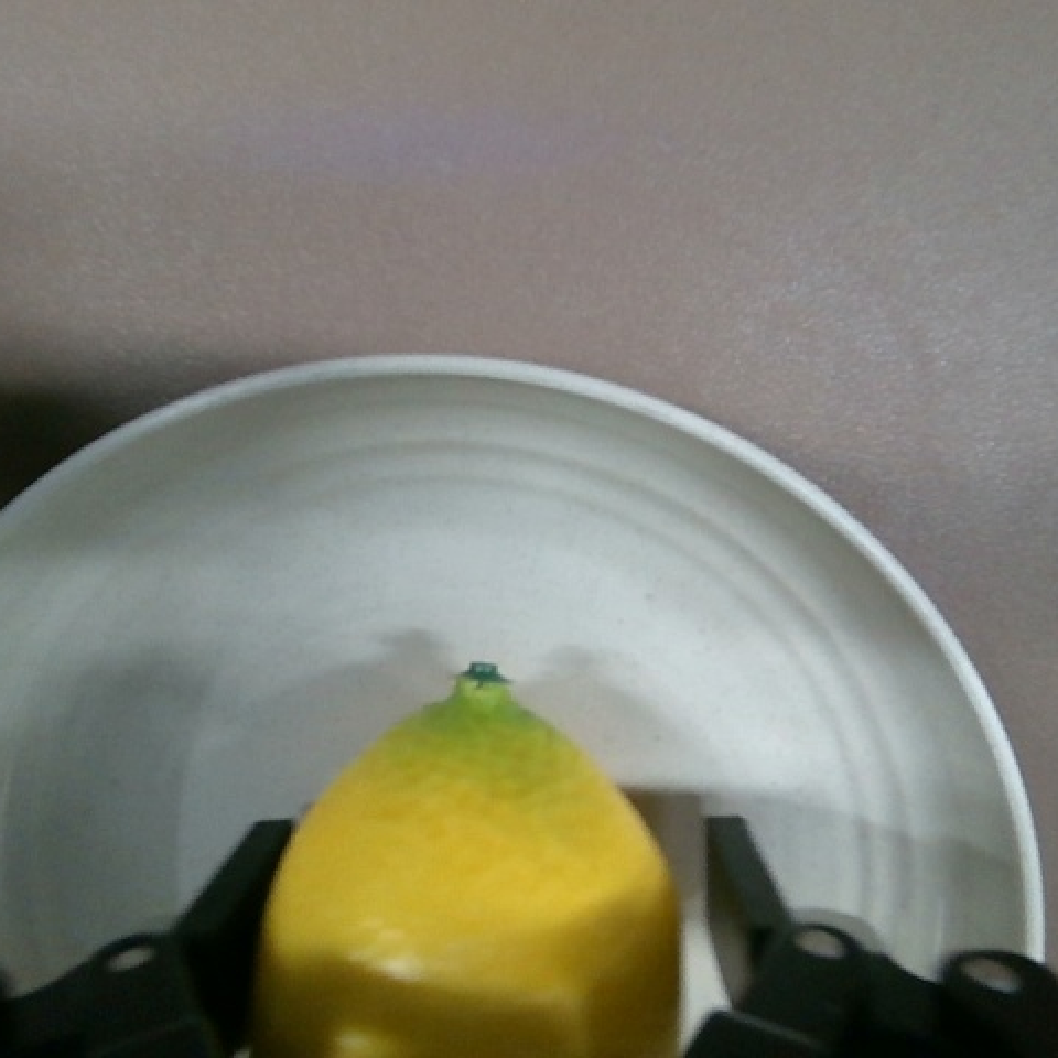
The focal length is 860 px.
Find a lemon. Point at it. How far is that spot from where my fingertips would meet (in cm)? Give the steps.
Where the fingertips would meet: pixel (502, 843), depth: about 16.4 cm
Lemon: pixel (477, 884), depth: about 11.1 cm
Forward = object depth - fingertip depth = 11.1 - 16.4 = -5.3 cm
Right of the fingertips: about 0.0 cm
Down from the fingertips: about -1.4 cm
Distance = sqrt(forward^2 + right^2 + down^2) = sqrt((-5.3)^2 + 0.0^2 + (-1.4)^2) = 5.5 cm
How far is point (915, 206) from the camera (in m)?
0.140
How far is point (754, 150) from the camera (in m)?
0.140
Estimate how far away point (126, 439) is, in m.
0.127
